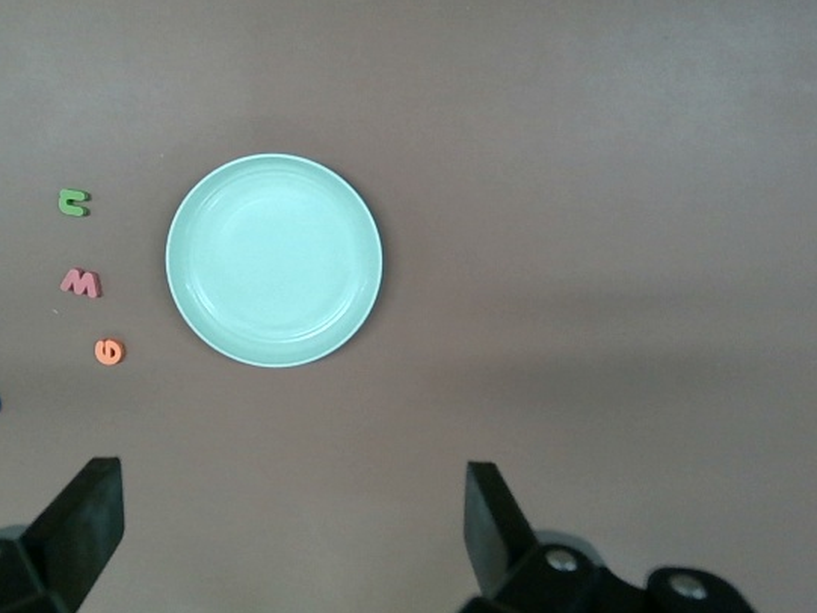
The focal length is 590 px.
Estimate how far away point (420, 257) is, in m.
0.556
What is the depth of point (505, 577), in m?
0.113
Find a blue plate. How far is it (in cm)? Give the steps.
Position in the image: (275, 243)
Edges: (166, 260), (381, 260)
Size in the image = 381 - 166 = 215 px
Physical size ≈ 19.7 cm
Distance = focal length · physical size / size in the image = 590 · 19.7 / 215 = 54.1 cm
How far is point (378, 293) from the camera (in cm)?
56.2
